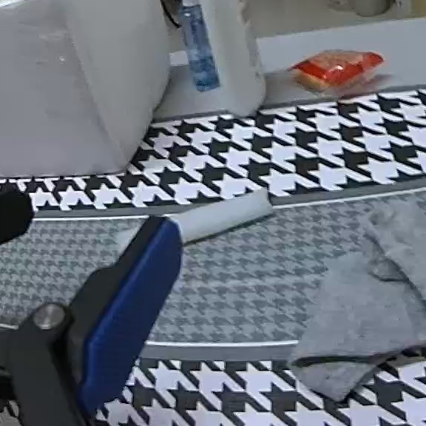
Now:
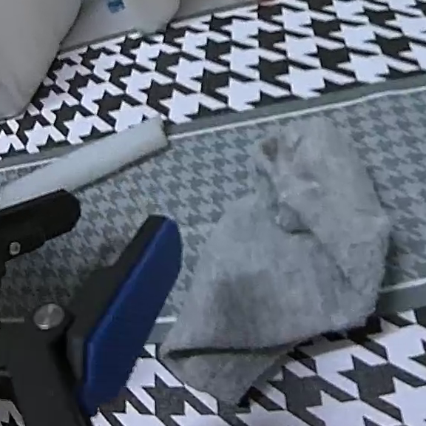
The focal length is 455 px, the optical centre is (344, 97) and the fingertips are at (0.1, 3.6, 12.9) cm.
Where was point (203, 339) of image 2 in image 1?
[324, 350]
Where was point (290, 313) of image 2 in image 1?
[389, 332]
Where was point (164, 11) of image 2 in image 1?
[255, 99]
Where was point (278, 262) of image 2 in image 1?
[379, 298]
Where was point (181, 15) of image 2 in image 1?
[269, 104]
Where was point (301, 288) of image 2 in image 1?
[397, 316]
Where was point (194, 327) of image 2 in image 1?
[318, 342]
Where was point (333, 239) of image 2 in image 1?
[421, 283]
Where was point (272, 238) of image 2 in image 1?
[371, 283]
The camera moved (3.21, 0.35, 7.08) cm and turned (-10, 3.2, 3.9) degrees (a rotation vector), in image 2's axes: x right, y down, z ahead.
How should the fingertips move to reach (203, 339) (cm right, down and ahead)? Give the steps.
In image 1: (324, 350)
Lens distortion: too large to triangulate
Depth: about 12.3 cm
Right of the camera: about -4.4 cm
Down from the camera: about 7.6 cm
Offset = (right, down, depth) - fingertips = (-4.4, 7.6, 12.3) - (0.1, 3.6, 12.9) = (-4.5, 4.0, -0.6) cm
Between the fingers? no
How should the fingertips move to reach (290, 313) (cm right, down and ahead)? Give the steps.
In image 1: (389, 332)
Lens distortion: too large to triangulate
Depth: about 13.0 cm
Right of the camera: about -1.7 cm
Down from the camera: about 6.7 cm
Offset = (right, down, depth) - fingertips = (-1.7, 6.7, 13.0) - (0.1, 3.6, 12.9) = (-1.8, 3.1, 0.1) cm
Between the fingers? no
